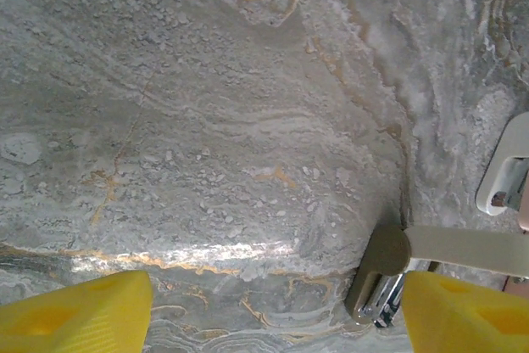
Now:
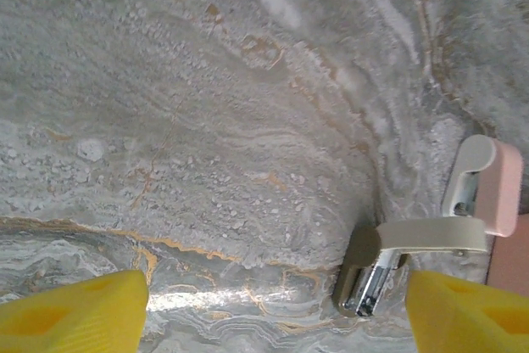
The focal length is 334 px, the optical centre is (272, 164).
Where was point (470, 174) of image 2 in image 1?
[516, 159]
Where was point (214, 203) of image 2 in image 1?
[204, 208]
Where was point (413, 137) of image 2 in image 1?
[454, 114]
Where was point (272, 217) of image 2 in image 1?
[278, 221]
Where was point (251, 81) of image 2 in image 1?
[252, 43]
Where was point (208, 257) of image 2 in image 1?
[198, 272]
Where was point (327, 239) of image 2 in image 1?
[343, 241]
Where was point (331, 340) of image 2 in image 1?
[340, 345]
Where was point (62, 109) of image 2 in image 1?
out of view
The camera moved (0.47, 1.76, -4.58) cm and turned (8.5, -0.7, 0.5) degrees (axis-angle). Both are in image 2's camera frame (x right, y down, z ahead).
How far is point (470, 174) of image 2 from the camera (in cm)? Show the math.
In image 1: (516, 159)
Lens distortion: small
Corrected for the turn = (516, 159) rotated by (-8.5, 0.7, -0.5) degrees = (525, 207)
Shift in x = 525 − 470 = 55 px
Pixels from centre = 525 − 272 = 253 px
Depth = (focal length × move right − pixels from centre × move ahead) ÷ shift = (334 × 0.47 − 253 × (-4.58)) ÷ 55 = (156.98 − (-1158.74)) ÷ 55 = 1315.72 ÷ 55 = 23.9 cm
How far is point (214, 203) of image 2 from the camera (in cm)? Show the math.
In image 1: (204, 208)
Lens distortion: small
Corrected for the turn = (204, 208) rotated by (-8.5, 0.7, -0.5) degrees = (207, 260)
Shift in y = 260 − 203 = 57 px
Pixels from centre = 260 − 164 = 96 px
Depth = (focal length × move down − pixels from centre × move ahead) ÷ shift = (334 × 1.76 − 96 × (-4.58)) ÷ 57 = (587.84 − (-439.68)) ÷ 57 = 1027.52 ÷ 57 = 18.0 cm
